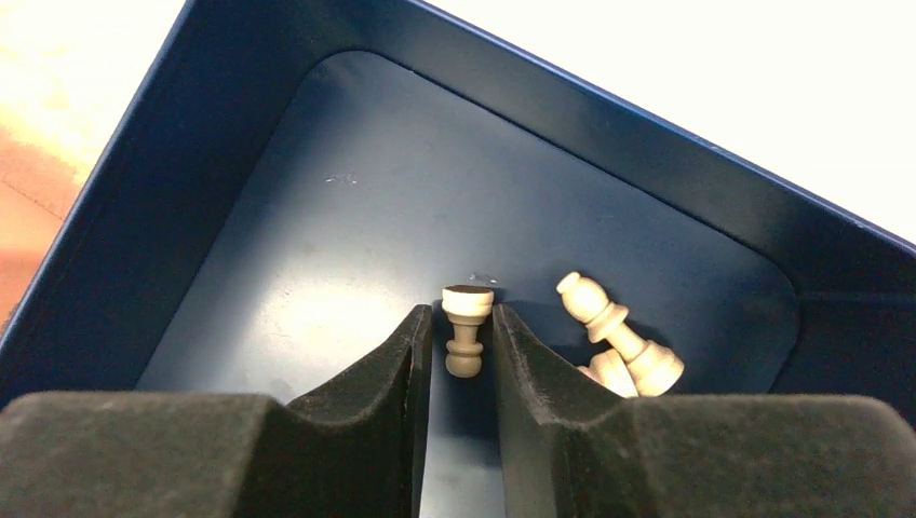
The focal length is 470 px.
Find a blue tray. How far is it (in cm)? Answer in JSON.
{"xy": [358, 161], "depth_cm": 16.1}
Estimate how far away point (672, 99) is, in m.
0.15
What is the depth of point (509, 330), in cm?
11.7
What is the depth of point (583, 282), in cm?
14.0
